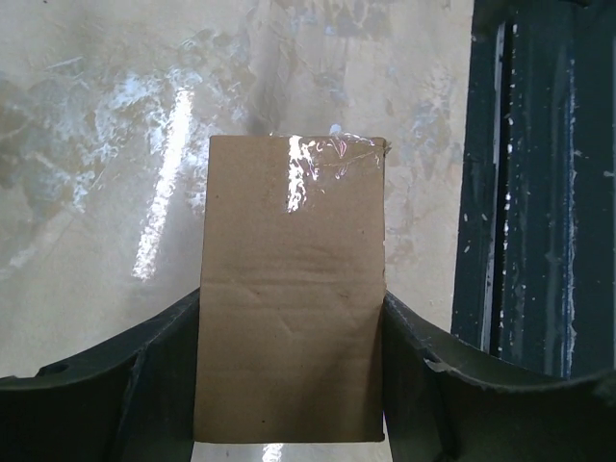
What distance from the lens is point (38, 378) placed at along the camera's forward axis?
0.07 metres

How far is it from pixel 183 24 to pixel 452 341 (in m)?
0.25

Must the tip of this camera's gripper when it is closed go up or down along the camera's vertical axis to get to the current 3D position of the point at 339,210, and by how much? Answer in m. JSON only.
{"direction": "up", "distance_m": 0.033}

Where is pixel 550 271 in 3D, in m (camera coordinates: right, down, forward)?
(0.190, 0.030, 0.299)

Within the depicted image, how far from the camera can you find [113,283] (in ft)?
0.69

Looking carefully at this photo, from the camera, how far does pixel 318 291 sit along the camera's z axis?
12.4 centimetres

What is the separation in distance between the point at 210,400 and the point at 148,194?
0.14 meters

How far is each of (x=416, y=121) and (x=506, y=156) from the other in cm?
8.6

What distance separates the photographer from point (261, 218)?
0.13 metres

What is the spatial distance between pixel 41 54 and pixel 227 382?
222 mm

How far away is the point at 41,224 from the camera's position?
0.667 ft

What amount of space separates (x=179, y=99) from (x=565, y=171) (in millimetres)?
313

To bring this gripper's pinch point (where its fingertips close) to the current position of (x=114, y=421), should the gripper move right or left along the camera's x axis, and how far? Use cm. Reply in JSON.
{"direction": "left", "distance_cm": 3.0}

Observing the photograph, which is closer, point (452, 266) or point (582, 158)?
point (452, 266)

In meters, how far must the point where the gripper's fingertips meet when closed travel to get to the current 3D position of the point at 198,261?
0.10

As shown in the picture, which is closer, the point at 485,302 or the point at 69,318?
the point at 69,318

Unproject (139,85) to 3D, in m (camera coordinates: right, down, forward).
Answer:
(-0.108, -0.092, 0.229)

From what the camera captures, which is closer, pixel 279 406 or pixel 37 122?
pixel 279 406

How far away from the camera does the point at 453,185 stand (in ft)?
0.95

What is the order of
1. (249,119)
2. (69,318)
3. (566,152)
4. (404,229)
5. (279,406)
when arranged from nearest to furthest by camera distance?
(279,406)
(69,318)
(249,119)
(404,229)
(566,152)

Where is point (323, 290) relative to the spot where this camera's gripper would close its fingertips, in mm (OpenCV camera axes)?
(11, -6, -24)

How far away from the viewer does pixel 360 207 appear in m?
0.13

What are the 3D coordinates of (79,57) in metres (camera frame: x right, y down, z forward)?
(-0.140, -0.105, 0.221)

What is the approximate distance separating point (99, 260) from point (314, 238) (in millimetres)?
147

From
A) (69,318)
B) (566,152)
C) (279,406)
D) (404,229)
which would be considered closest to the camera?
(279,406)

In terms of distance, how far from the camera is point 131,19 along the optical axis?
23.3 centimetres

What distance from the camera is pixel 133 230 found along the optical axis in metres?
0.22
